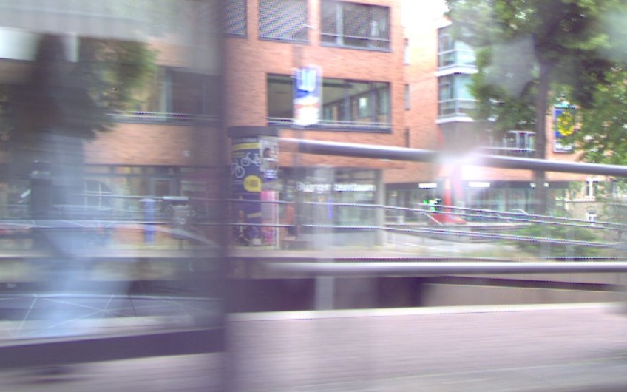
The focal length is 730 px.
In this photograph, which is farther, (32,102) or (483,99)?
(483,99)

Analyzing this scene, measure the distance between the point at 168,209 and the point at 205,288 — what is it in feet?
1.98

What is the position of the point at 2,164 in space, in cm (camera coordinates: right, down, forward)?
(-116, -11, 274)

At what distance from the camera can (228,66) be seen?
2.49m

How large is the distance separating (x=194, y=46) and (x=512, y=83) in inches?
891

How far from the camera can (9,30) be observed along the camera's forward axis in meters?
2.31

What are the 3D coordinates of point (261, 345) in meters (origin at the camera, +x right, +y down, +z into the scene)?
(-0.30, 0.83, 4.14)

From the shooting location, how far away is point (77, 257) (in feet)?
9.62

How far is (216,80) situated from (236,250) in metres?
0.56

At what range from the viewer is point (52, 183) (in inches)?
113

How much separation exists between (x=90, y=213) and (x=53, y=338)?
0.49 meters

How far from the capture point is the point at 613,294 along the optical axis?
3716 millimetres

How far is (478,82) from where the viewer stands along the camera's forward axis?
25.1 metres

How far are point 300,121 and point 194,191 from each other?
11458 millimetres

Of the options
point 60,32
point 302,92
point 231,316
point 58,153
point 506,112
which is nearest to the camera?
point 60,32

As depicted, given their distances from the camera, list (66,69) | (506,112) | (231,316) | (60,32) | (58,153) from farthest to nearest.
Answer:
(506,112) > (58,153) > (66,69) > (231,316) > (60,32)

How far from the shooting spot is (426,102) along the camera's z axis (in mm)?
52707

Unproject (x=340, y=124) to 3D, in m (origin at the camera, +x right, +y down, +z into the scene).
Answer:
(1.19, -2.98, 31.91)

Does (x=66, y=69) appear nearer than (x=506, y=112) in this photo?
Yes

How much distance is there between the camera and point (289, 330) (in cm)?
471

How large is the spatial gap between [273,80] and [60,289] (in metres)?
30.1

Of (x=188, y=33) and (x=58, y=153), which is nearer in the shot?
(x=188, y=33)

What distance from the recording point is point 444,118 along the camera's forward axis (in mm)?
50894
